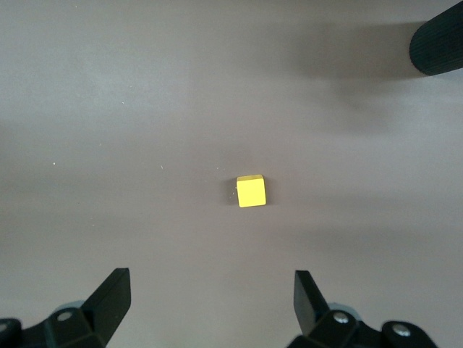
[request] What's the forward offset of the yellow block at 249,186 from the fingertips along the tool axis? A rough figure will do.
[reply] 14 in
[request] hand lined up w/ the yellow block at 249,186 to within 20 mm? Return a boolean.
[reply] false
